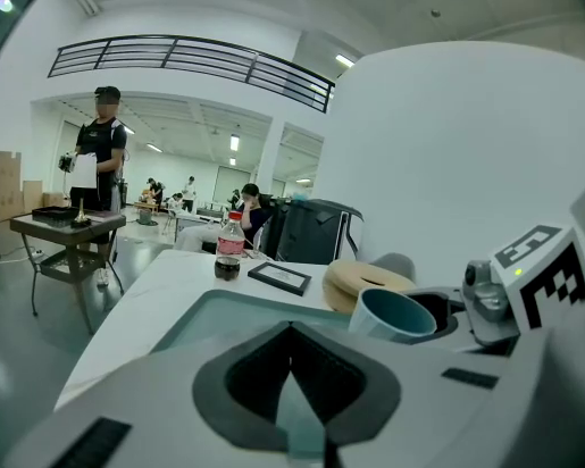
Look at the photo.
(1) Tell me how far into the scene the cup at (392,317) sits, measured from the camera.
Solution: 0.16 metres
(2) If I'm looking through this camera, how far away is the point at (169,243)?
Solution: 2.75 metres
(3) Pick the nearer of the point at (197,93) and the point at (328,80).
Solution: the point at (197,93)
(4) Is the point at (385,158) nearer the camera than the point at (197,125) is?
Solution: yes
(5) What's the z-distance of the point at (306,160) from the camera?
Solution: 4.40 metres
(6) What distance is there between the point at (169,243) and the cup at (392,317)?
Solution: 3.51 metres
